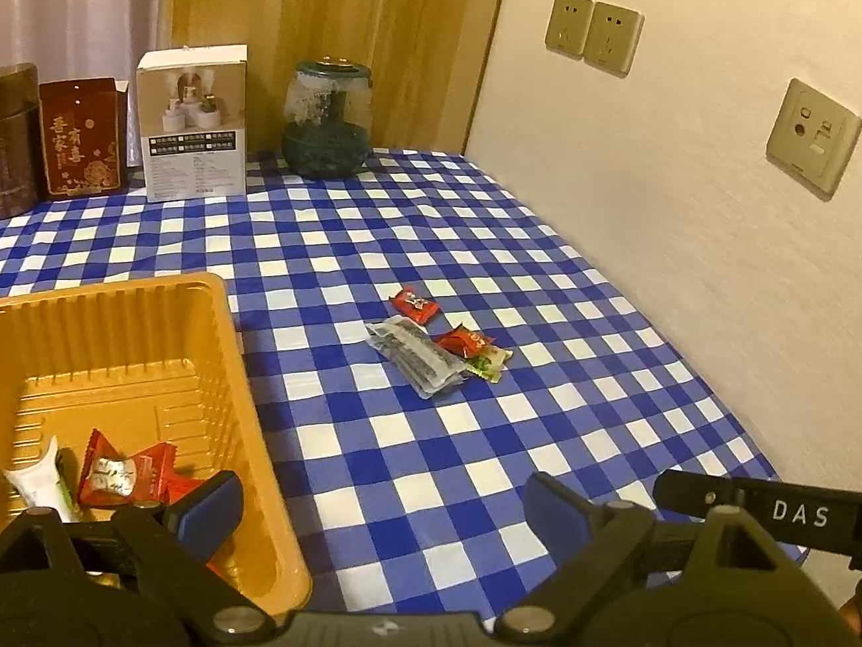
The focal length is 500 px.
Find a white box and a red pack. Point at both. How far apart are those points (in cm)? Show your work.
White box: pixel (189, 91), depth: about 48.9 cm
Red pack: pixel (421, 310), depth: about 46.1 cm
Offset in the image plane: about 37.5 cm
Depth offset = 48.9 - 46.1 = 2.8 cm
Distance = sqrt(offset in the image plane^2 + depth offset^2) = sqrt(37.5^2 + 2.8^2) = 37.6 cm
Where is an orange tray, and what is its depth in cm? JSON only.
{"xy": [140, 361], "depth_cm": 36.9}
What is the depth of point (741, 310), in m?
0.41
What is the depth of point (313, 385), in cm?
38.3
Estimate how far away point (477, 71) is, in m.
0.73
